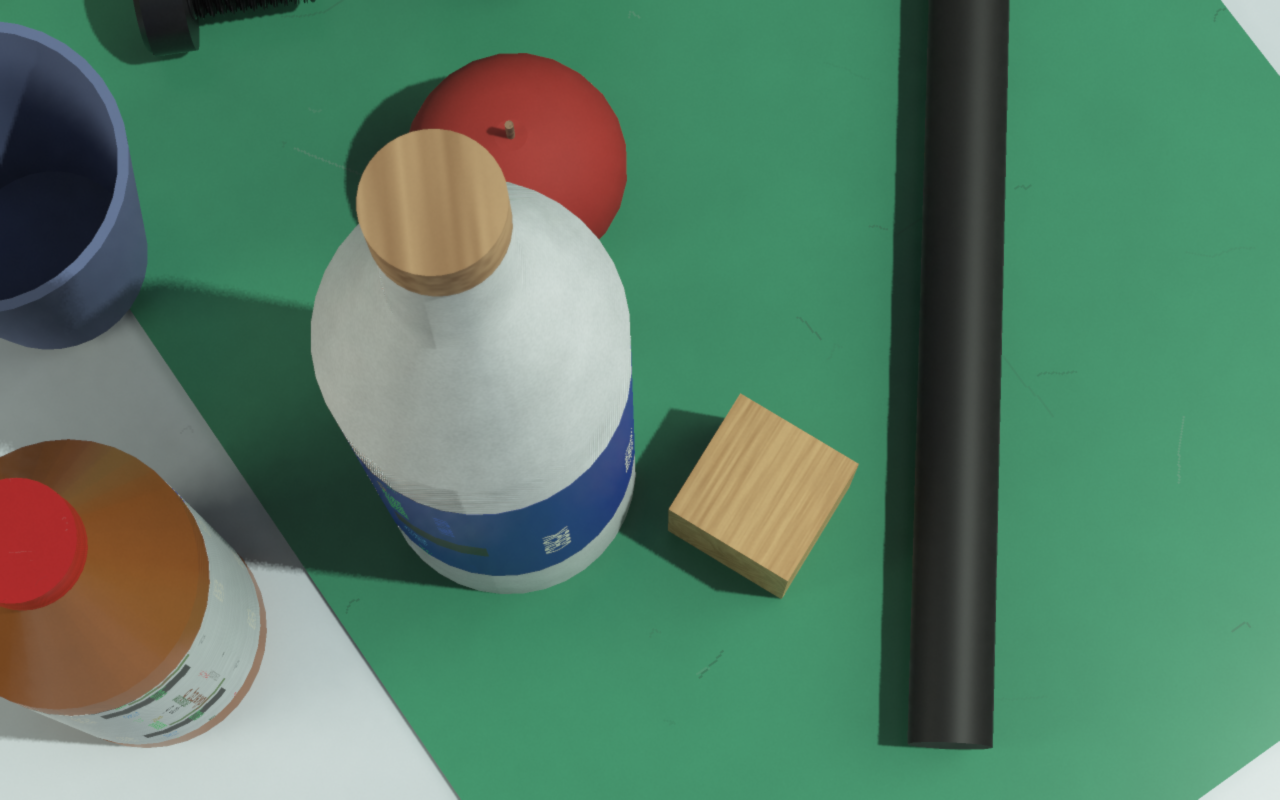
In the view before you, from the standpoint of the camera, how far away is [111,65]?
86.7 cm

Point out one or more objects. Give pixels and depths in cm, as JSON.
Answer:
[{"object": "bottle", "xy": [479, 366], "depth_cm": 61.1}]

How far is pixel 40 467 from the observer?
0.697m

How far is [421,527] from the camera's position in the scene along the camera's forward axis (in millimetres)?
736

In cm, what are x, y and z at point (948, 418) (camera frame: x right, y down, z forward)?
(9.1, 0.5, 81.8)

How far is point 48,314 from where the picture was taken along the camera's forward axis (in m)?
0.778

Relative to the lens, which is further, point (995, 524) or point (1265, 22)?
point (1265, 22)

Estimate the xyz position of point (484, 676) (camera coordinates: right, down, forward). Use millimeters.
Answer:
(-46, 83, 828)

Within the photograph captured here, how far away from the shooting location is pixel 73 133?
82.3cm

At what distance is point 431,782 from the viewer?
82.4 cm

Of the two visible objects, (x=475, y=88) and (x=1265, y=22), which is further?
(x=1265, y=22)

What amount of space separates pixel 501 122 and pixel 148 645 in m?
0.193

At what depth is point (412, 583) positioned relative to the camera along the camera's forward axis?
2.736 ft

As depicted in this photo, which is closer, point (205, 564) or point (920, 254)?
point (205, 564)

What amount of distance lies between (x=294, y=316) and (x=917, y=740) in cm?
22.9

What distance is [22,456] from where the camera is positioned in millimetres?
708

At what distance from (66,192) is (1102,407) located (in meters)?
0.324

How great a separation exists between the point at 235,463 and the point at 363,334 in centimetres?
22.9
